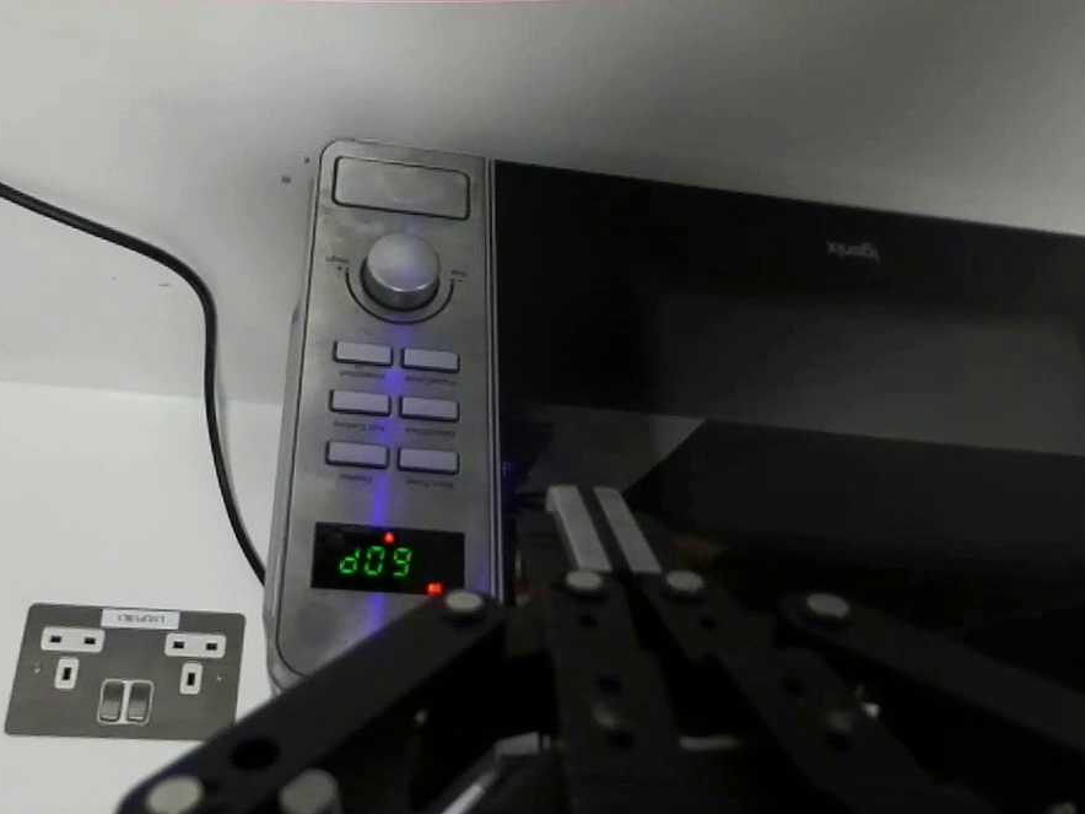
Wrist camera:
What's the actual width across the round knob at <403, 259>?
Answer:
3 centimeters
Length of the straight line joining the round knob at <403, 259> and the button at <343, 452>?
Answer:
8 centimeters
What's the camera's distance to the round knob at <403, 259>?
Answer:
34 centimeters
